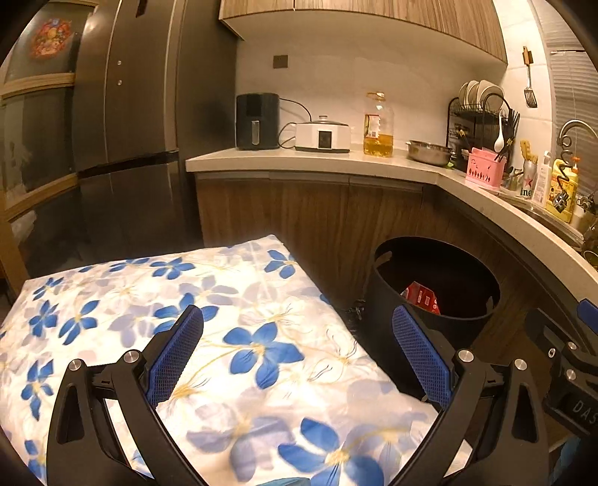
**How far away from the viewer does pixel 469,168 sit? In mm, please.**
674mm.

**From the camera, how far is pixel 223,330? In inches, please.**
11.0in.

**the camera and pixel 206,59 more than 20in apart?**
Yep.

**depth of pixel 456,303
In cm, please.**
35.8cm.

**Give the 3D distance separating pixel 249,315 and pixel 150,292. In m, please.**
0.184m.

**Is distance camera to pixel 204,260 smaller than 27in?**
Yep.

